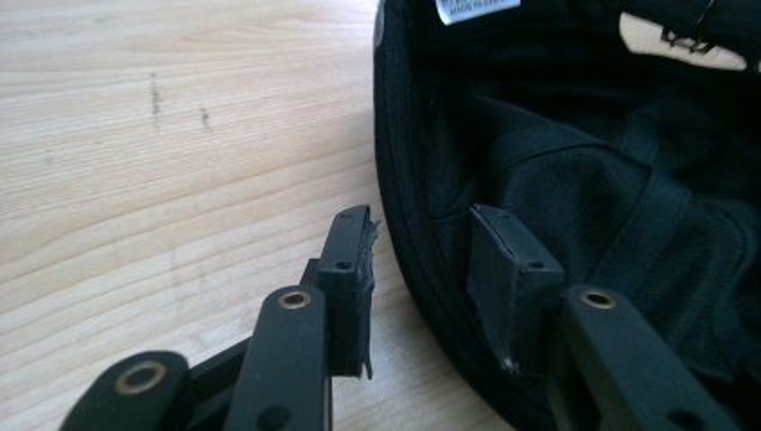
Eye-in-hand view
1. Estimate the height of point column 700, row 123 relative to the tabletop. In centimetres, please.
Around 1.8 centimeters.
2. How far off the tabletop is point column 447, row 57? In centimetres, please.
Around 3.1 centimeters.
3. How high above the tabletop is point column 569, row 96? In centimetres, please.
Around 1.6 centimeters.
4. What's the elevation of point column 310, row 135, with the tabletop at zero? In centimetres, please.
Around 0.0 centimeters.
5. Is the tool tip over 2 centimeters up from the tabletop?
Yes.
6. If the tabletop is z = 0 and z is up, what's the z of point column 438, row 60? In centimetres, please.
Around 3.0 centimeters.
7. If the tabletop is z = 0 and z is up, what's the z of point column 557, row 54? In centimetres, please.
Around 3.2 centimeters.
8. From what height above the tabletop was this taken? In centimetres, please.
Around 13.4 centimeters.
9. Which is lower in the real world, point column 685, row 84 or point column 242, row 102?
Point column 242, row 102.
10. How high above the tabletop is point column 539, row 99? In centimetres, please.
Around 1.5 centimeters.
